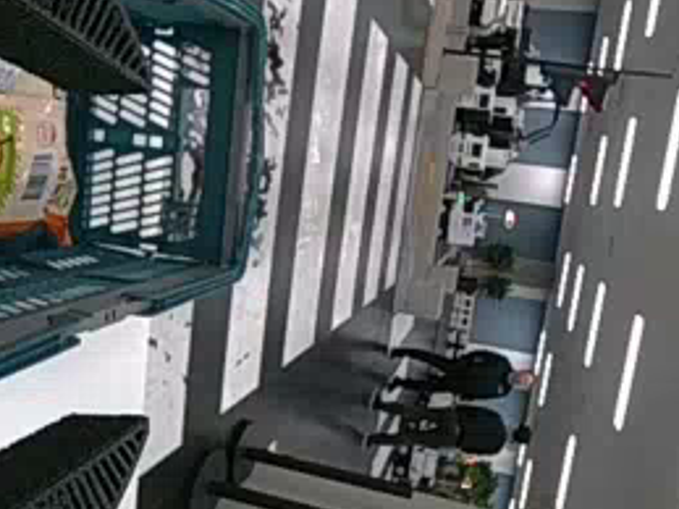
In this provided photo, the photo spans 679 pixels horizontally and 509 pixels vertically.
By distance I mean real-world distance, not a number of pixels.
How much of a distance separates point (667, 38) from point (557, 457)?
6.426 meters

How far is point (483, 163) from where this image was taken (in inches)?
363.27

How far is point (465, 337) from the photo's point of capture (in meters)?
14.353

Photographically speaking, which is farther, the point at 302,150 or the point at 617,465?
the point at 617,465

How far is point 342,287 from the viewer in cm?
431.0

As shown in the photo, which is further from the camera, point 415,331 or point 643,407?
point 415,331

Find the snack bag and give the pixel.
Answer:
[27, 161]

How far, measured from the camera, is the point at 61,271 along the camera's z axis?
1.284 feet

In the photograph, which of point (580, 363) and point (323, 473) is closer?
point (323, 473)

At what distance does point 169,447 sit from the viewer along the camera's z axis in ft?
7.284

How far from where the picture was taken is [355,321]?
4923 mm

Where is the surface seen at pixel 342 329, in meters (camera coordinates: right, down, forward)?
(0.025, 0.598, 4.564)

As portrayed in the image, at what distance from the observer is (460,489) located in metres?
10.052

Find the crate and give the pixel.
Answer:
(252, 140)

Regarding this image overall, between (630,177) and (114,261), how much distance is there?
8.371 metres

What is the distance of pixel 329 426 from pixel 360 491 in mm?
1581

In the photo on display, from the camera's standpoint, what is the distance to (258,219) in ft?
8.753

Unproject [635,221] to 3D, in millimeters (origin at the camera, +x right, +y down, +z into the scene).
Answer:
(3673, -408, 6880)

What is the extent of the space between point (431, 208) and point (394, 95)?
2809 mm
